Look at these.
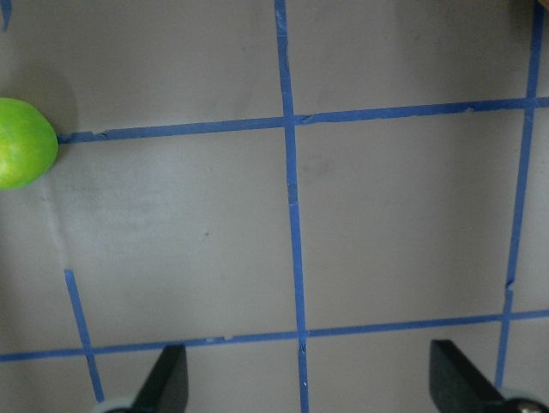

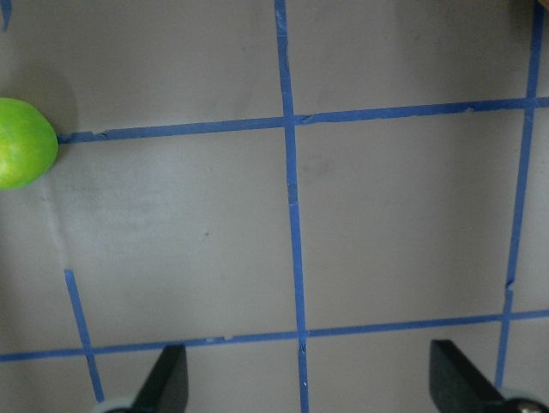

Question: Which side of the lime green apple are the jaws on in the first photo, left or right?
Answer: right

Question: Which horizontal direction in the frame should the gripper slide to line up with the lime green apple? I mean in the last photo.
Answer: left

